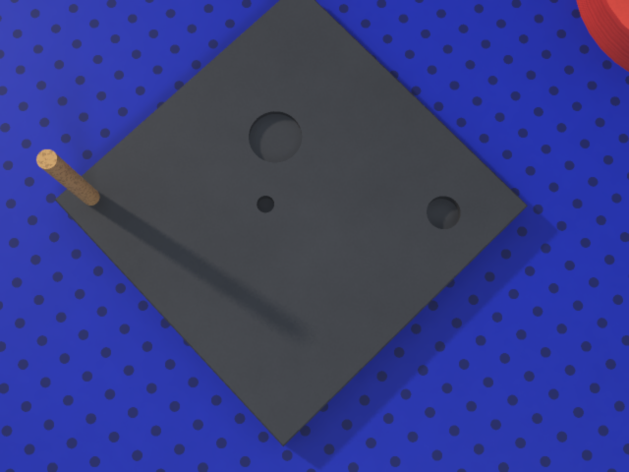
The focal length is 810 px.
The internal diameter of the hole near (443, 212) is 0.5 inches.
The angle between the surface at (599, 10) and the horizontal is 90 degrees.
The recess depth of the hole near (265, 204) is 0.2 inches.
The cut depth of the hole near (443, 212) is 0.2 inches.
